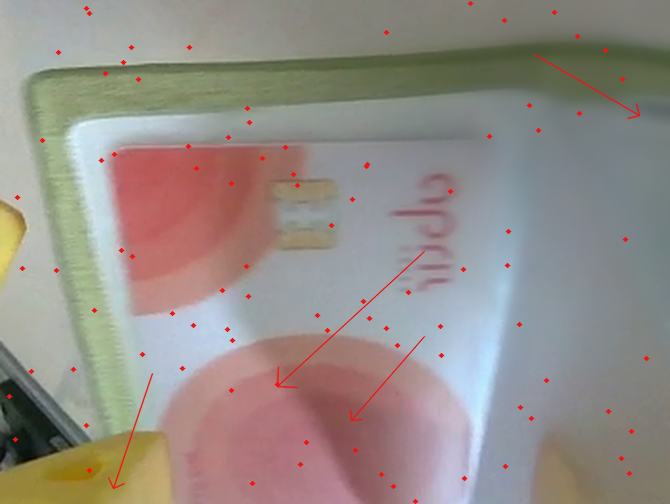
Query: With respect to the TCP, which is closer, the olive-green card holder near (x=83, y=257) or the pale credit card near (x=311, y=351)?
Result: The pale credit card.
